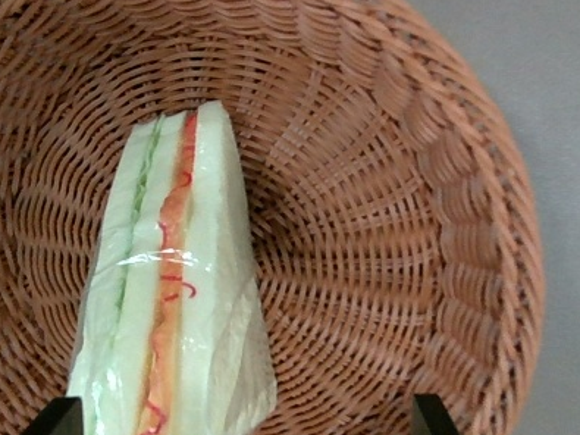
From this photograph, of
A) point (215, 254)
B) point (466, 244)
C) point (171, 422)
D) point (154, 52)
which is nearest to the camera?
point (171, 422)

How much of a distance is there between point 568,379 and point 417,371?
3.00 inches

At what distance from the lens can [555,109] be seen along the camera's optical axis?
251mm

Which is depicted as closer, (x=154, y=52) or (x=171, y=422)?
(x=171, y=422)

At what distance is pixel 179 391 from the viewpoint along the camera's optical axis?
0.190m

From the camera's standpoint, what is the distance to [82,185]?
28.7 cm

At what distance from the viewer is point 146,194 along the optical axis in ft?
0.754

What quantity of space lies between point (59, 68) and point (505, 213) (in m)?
0.211

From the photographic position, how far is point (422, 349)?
0.895 feet

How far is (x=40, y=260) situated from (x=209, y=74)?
132 millimetres

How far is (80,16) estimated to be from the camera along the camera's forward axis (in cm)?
24.6

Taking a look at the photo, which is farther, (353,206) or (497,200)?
(353,206)

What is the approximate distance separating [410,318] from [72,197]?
17.6 centimetres

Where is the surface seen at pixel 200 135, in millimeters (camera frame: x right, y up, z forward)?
(-37, 34, 238)

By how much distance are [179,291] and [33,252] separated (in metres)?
0.136

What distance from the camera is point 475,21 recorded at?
0.250 m

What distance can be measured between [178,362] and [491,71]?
183 millimetres

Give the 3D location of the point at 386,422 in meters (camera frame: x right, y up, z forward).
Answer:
(0.047, -0.099, 0.279)

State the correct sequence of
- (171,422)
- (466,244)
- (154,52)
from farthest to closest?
(154,52)
(466,244)
(171,422)

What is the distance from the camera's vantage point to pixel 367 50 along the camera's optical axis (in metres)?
0.222

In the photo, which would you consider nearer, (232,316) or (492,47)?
(232,316)

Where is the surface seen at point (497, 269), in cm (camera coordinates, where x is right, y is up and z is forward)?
(8.2, -2.1, 22.1)

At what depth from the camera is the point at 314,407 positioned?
0.290m
